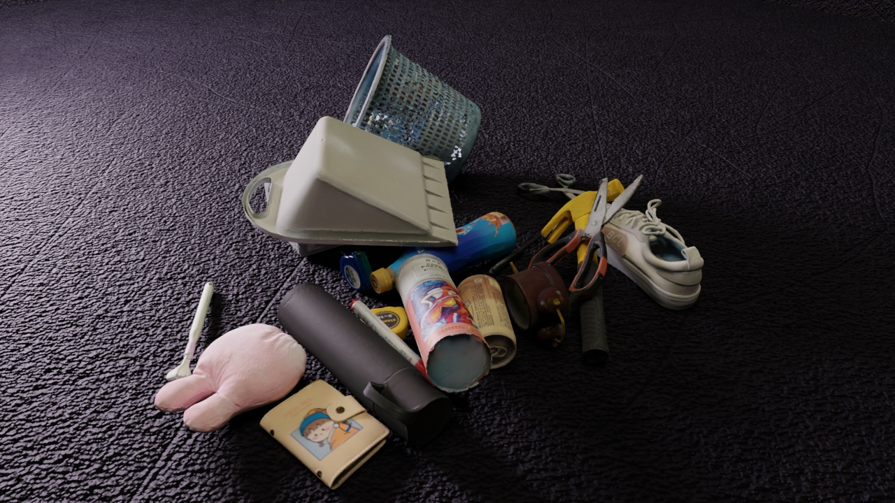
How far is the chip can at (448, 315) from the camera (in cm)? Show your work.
Edge pixels: (419, 254), (467, 390)
True size across the view ≈ 16.4 cm
Apparent size = √((467 − 419)² + (390 − 254)²) = 144 px
Focal length ≈ 640 px
Depth = focal length × true size ÷ apparent size = 640 × 16.4 ÷ 144 = 72.9 cm
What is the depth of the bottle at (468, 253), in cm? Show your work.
Edge pixels: (372, 289), (513, 226)
True size across the view ≈ 21.2 cm
Apparent size = √((513 − 372)² + (289 − 226)²) = 154 px
Depth = focal length × true size ÷ apparent size = 640 × 21.2 ÷ 154 = 88.1 cm
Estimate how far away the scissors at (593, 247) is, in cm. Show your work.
Edge pixels: (616, 181), (570, 298)
True size across the view ≈ 16.8 cm
Apparent size = √((616 − 570)² + (298 − 181)²) = 126 px
Depth = focal length × true size ÷ apparent size = 640 × 16.8 ÷ 126 = 85.3 cm
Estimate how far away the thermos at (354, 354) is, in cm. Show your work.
Edge pixels: (286, 294), (439, 432)
True size across the view ≈ 22.6 cm
Apparent size = √((439 − 286)² + (432 − 294)²) = 206 px
Depth = focal length × true size ÷ apparent size = 640 × 22.6 ÷ 206 = 70.2 cm
